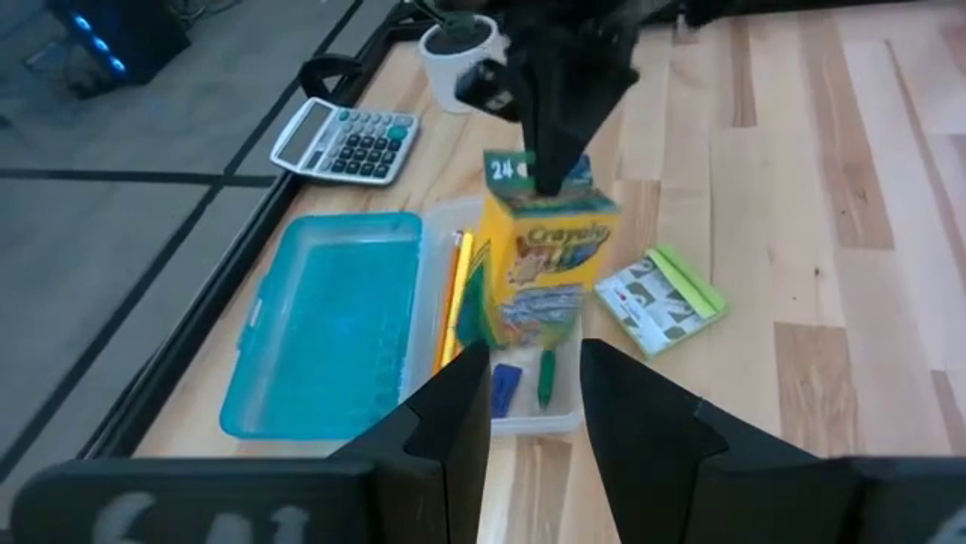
1. In the approach direction, what's the distance between the fingertips and the yellow-and-green crayon packet near x=547, y=257?
(a) 6.8 inches
(b) 2.1 inches
(c) 3.1 inches
(d) 4.6 inches
a
2. How much more forward travel do the fingers need to be level with the green pen near x=547, y=380?
(a) 8.5 inches
(b) 1.3 inches
(c) 4.6 inches
(d) 2.5 inches
a
3. In which lateral direction, left or right, does the yellow-and-green crayon packet near x=547, y=257 sit relative to the gripper?
(a) left
(b) right
b
4. What left/right and up/down correction puts the green pen near x=547, y=380 dead ahead of the jaws?
(a) 1.3 inches to the left and 5.4 inches up
(b) 1.3 inches to the left and 5.4 inches down
(c) 1.3 inches to the right and 5.4 inches down
(d) 1.3 inches to the right and 5.4 inches up
c
